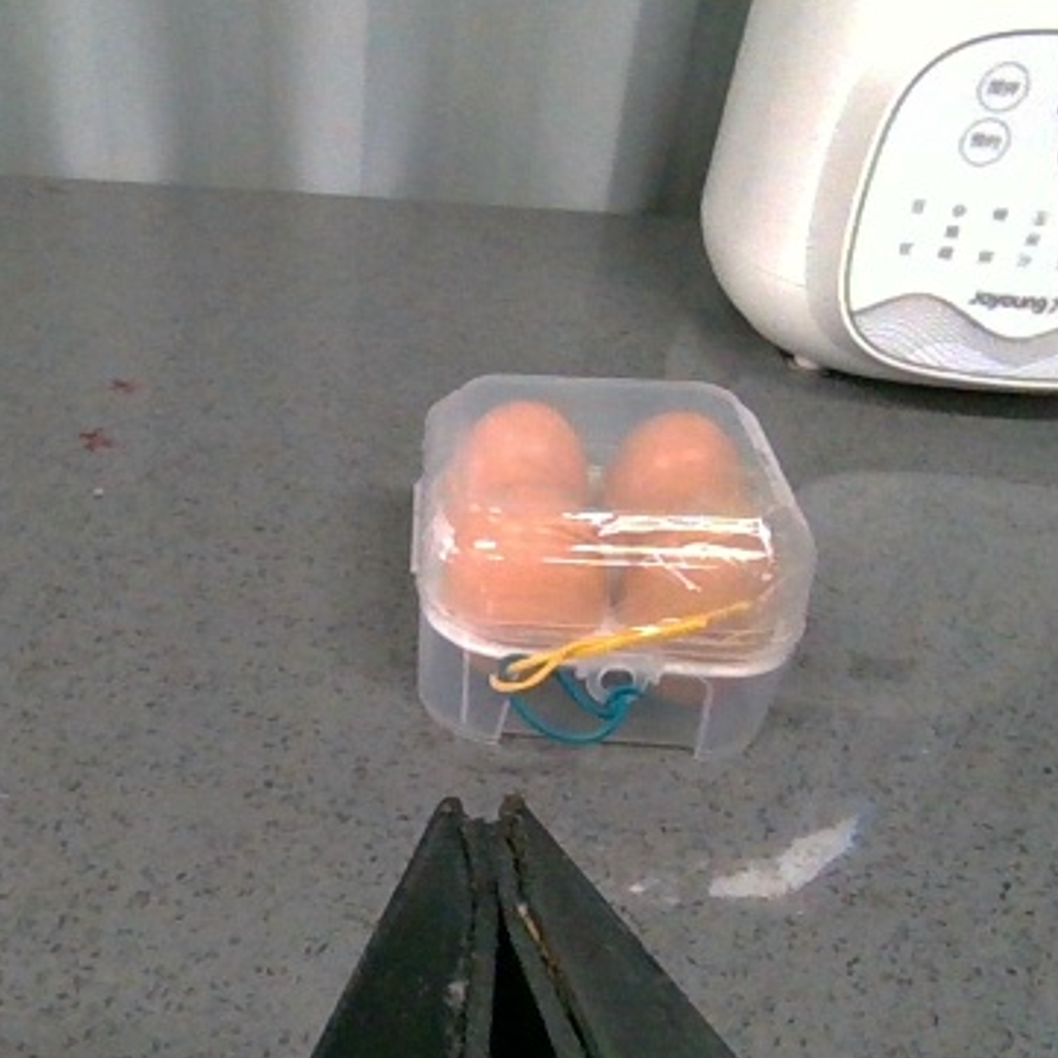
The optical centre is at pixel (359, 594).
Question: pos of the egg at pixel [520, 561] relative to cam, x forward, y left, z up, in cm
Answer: [28.7, -4.0, 0.8]

